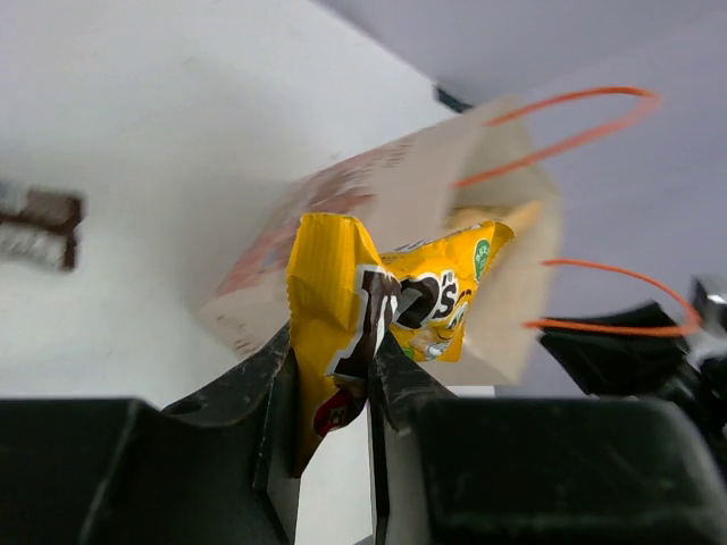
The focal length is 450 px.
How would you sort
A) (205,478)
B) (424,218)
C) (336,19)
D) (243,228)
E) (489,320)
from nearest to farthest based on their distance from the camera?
(205,478) → (424,218) → (489,320) → (243,228) → (336,19)

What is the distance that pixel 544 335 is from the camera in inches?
18.39

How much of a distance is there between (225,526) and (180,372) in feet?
1.183

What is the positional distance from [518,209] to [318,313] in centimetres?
33.0

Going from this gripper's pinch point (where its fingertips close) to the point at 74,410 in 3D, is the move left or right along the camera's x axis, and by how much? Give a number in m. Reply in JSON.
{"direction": "left", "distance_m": 0.016}

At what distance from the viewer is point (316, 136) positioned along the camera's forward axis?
0.562 metres

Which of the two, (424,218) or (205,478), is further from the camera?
(424,218)

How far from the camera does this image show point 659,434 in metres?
0.032

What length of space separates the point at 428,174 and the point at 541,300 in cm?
15.3

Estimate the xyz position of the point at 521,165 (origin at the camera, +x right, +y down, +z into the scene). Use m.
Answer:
(0.143, -0.096, 0.380)

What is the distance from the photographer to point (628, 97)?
2.481 feet

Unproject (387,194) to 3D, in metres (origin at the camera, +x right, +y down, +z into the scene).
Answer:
(0.023, -0.057, 0.308)

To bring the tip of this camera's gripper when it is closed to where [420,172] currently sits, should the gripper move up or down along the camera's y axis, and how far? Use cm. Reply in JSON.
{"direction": "up", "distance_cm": 8.7}

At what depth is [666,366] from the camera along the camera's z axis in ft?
1.403

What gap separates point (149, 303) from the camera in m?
0.383

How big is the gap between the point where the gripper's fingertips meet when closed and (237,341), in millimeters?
288

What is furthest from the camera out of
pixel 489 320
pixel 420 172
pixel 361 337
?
pixel 489 320

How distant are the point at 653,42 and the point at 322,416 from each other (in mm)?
912

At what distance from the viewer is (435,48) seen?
2.399 ft

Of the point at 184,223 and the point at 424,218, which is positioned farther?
the point at 184,223

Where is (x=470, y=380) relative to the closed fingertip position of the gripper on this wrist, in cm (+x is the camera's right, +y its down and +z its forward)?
(8.0, 5.0, 13.7)

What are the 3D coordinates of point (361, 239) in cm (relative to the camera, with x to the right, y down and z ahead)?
(0.2, -0.9, 11.2)

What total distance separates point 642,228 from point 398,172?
60.4 centimetres

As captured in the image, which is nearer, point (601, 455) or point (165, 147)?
point (601, 455)

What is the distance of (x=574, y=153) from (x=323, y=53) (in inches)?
19.69

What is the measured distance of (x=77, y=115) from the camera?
1.176ft

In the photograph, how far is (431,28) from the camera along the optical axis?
685 mm
